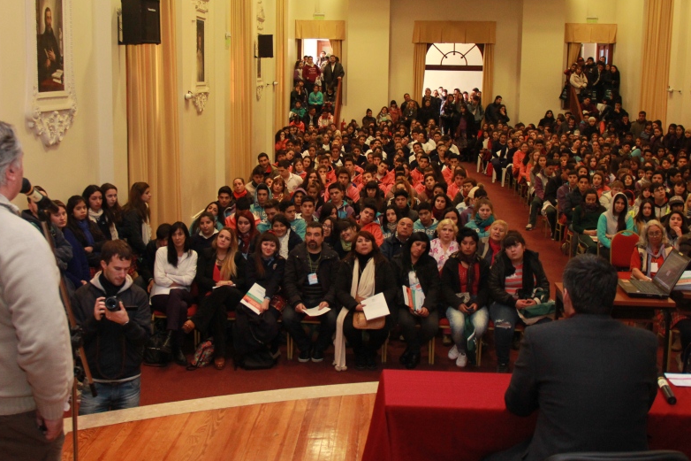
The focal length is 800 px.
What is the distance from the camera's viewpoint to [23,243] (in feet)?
7.34

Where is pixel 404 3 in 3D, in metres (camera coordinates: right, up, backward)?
(1.70, 6.56, -22.98)

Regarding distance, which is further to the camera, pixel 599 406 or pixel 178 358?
pixel 178 358

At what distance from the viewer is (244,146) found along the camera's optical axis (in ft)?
44.9

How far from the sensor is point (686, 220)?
8410mm

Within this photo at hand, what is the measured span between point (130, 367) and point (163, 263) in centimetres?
196

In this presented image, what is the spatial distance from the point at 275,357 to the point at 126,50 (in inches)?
131

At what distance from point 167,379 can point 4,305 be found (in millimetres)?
4231

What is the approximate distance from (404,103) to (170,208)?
14.4m

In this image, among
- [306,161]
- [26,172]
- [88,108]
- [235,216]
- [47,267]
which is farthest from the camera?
[306,161]

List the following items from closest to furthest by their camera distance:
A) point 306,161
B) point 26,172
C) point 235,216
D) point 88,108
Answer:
1. point 26,172
2. point 88,108
3. point 235,216
4. point 306,161

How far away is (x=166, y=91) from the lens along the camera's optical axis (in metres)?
8.76

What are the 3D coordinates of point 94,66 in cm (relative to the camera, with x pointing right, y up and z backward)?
(-227, 148, -712)

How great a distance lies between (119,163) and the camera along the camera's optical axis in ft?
25.1

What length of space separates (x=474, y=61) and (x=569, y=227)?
46.0 feet

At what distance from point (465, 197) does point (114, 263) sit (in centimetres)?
583

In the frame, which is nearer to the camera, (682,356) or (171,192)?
(682,356)

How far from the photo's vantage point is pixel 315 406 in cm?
482

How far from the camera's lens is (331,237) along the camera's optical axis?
25.0 ft

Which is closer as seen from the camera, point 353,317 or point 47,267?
point 47,267

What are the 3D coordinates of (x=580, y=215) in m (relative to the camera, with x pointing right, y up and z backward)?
(2.95, 0.19, -10.08)

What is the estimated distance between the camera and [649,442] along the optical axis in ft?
10.4

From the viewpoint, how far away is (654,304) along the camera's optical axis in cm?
433
